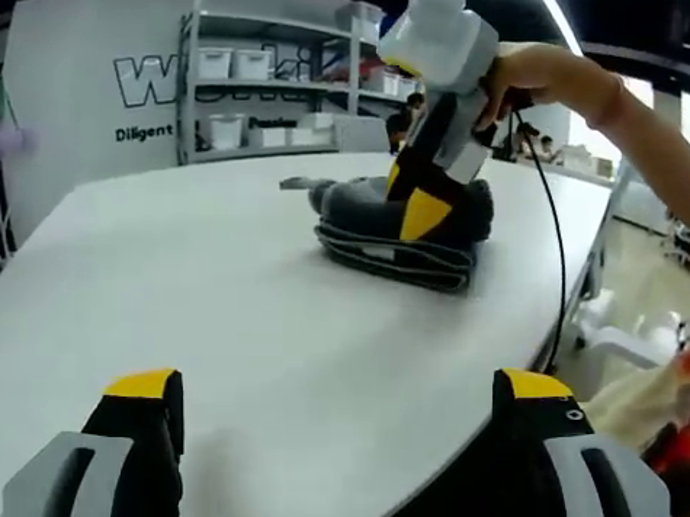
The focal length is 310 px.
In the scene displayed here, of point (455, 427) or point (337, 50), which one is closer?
point (455, 427)

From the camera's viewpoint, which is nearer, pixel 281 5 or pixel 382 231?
pixel 382 231

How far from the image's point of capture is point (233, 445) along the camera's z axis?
0.118m

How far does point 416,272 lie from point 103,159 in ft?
9.006

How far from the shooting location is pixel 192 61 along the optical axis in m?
1.582

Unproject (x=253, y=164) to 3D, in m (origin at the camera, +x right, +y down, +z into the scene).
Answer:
(-0.320, -0.326, 1.011)

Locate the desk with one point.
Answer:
(228, 312)

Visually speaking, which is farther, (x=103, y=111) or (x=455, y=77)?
(x=103, y=111)

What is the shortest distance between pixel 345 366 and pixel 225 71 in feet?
7.672

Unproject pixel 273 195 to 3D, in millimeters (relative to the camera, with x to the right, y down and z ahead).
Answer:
(-137, -121, 575)

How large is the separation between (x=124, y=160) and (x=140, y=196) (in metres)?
2.139

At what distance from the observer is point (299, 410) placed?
14.4 centimetres

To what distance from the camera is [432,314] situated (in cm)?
23.0

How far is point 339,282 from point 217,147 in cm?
231.4

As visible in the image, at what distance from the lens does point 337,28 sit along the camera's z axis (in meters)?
2.568

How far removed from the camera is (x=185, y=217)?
43.0 cm

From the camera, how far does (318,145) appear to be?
2541mm

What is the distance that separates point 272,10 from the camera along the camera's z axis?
7.554ft
